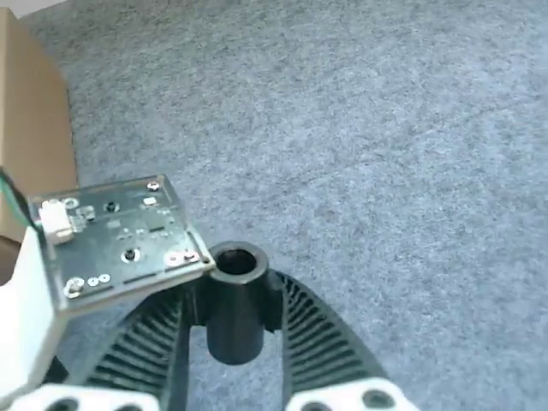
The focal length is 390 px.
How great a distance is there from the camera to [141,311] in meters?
0.10

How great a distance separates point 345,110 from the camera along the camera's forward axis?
246 mm

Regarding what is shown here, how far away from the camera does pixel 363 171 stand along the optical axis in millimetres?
223

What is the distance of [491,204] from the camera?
0.20 meters

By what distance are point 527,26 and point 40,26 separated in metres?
0.41

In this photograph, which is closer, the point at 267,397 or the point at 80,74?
the point at 267,397

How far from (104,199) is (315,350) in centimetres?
7.2

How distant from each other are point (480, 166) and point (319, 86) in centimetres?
11.1

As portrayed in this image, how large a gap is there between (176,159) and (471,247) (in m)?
0.18

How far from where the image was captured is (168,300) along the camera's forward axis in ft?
0.34

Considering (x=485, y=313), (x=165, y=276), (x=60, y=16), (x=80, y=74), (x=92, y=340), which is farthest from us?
(x=60, y=16)

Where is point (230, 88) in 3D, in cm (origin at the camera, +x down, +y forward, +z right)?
(-7.8, 27.4, -2.7)

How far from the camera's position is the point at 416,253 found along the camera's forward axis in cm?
19.4

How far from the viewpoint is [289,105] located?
25.6cm

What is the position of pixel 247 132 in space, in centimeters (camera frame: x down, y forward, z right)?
(-4.4, 25.2, -1.4)

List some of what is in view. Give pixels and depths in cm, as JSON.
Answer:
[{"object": "black sleeve", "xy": [235, 312], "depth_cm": 11.1}, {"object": "box wall", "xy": [34, 112], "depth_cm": 23.7}]

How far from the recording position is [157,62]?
1.000 feet

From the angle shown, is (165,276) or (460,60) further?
(460,60)
